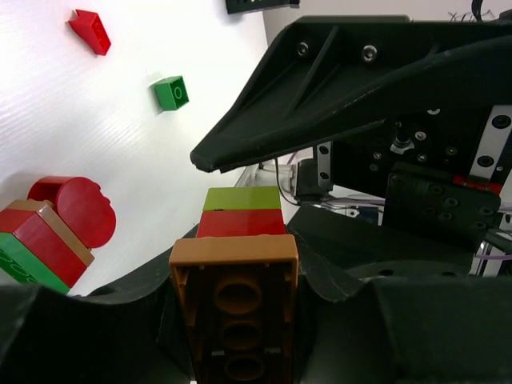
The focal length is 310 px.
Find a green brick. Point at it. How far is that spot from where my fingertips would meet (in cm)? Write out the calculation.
Where the fingertips would meet: pixel (244, 231), depth: about 14.9 cm
Green brick: pixel (248, 198), depth: about 13.3 cm
Ahead = object depth - fingertip depth = 13.3 - 14.9 = -1.6 cm
Right of the fingertips: about 0.2 cm
Down from the fingertips: about -1.6 cm
Distance = sqrt(ahead^2 + right^2 + down^2) = sqrt((-1.6)^2 + 0.2^2 + (-1.6)^2) = 2.3 cm
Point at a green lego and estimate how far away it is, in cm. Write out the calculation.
Position in the image: (170, 90)
Edge pixels: (167, 79), (177, 109)
Size in pixels = sqrt((177 - 167)^2 + (109 - 79)^2) = 32 px
Physical size: about 3.4 cm
Distance = focal length * physical size / size in pixels = 310 * 3.4 / 32 = 32.9 cm
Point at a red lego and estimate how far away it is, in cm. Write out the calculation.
Position in the image: (88, 26)
Edge pixels: (83, 39), (101, 22)
Size in pixels = sqrt((101 - 83)^2 + (39 - 22)^2) = 25 px
Physical size: about 2.1 cm
Distance = focal length * physical size / size in pixels = 310 * 2.1 / 25 = 26.0 cm
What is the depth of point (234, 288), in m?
0.094
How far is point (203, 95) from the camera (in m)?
0.458
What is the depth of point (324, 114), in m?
0.110
